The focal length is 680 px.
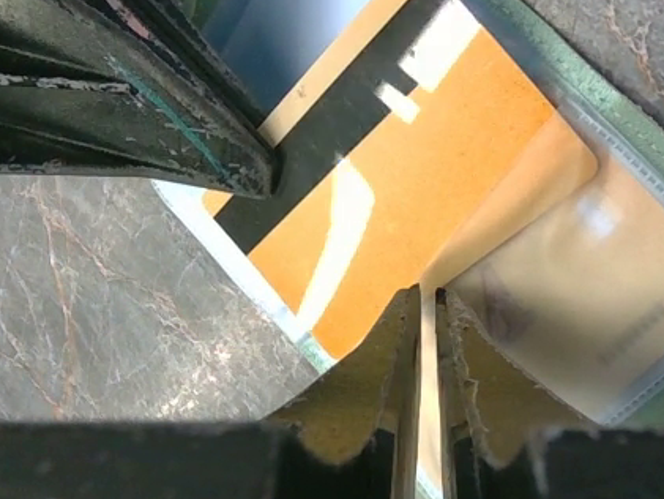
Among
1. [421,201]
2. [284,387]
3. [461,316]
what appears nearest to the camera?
[461,316]

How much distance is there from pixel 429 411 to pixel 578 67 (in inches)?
2.86

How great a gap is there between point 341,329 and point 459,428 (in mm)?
93

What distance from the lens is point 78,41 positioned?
5.57 inches

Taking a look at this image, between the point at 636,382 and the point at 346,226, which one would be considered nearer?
the point at 636,382

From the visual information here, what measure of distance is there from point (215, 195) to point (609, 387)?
10.3cm

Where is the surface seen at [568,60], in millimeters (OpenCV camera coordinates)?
(47, -38, 129)

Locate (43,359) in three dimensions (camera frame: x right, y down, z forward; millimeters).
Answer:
(-102, 39, 265)

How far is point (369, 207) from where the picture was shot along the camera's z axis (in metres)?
0.153

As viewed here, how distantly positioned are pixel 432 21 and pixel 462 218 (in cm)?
4.1

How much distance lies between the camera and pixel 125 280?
22.8 centimetres

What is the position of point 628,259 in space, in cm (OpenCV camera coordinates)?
(5.8, 0.2, 12.7)

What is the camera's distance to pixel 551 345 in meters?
0.139

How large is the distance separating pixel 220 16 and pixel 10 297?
15.0 centimetres

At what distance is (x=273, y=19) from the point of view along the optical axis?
0.546 ft

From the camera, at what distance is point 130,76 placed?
145mm

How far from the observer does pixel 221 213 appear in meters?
0.175

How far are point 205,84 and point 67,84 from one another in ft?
0.088

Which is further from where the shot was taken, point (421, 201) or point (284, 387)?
point (284, 387)

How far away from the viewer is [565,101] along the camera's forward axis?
131 mm

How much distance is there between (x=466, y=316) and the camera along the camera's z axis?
4.76 inches

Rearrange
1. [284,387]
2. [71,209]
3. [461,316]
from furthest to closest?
[71,209]
[284,387]
[461,316]

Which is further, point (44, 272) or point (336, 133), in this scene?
point (44, 272)
